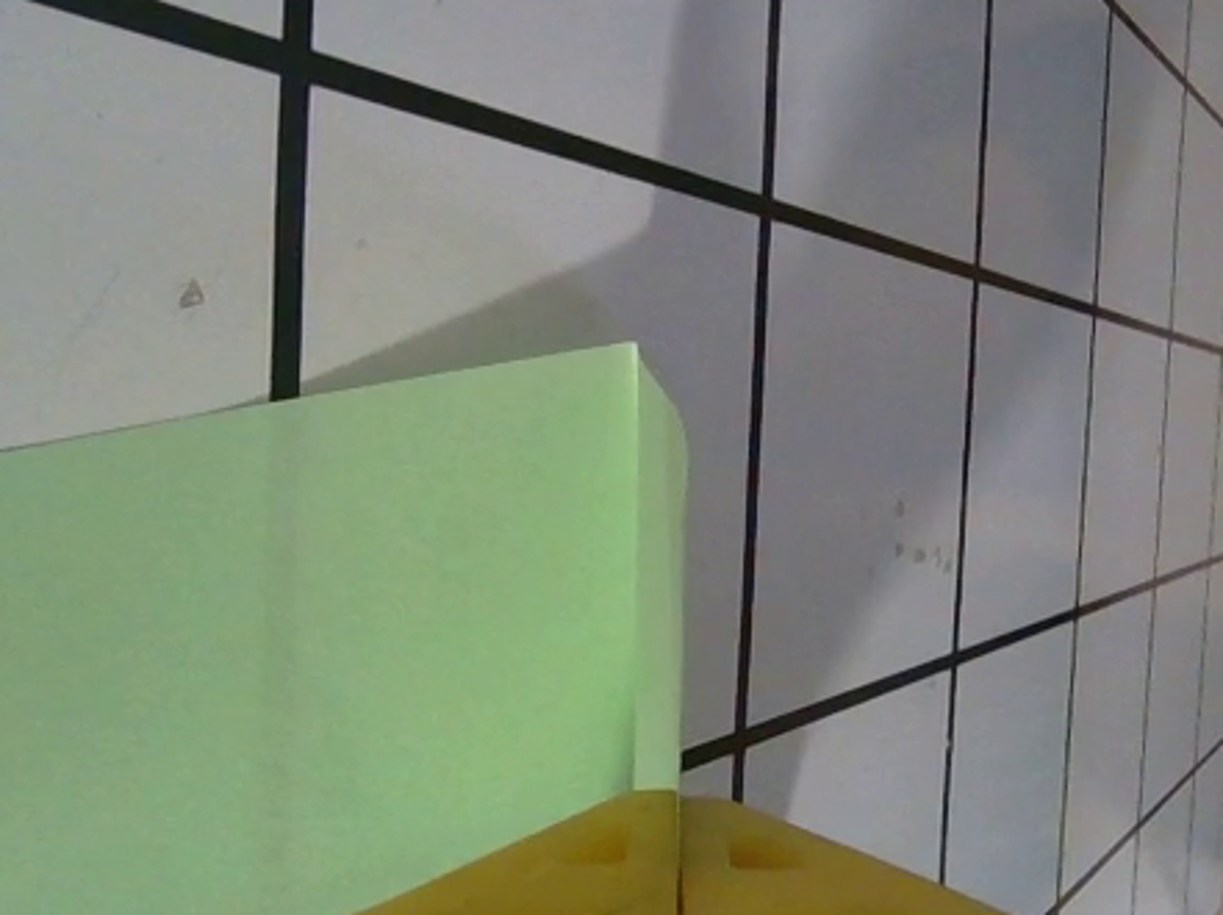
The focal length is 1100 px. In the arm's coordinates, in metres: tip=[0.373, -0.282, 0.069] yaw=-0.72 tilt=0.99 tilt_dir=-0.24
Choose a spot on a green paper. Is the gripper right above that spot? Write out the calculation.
Green paper: at (295, 697)
Going straight down, the gripper lands at: (286, 731)
Gap right in the image ~ 0.002 m
Gap up in the image ~ 0.004 m
Image right, in the arm's axes = (cos(yaw), sin(yaw)) = (cos(-0.72), sin(-0.72)) = (0.752, -0.659)
Image up, in the arm's axes = (-sin(yaw), cos(yaw)) = (0.659, 0.752)
Move = gap right * image right + gap up * image up = 0.002 * (0.752, -0.659) + 0.004 * (0.659, 0.752) = (0.004, 0.002) m
New position = tip + move = (0.373, -0.282) + (0.004, 0.002) = (0.377, -0.280) m
Distance to move = sqrt(0.004**2 + 0.002**2) = 0.004 m
Lined up (within 0.02 m)? 0.004 < 0.02, so yes
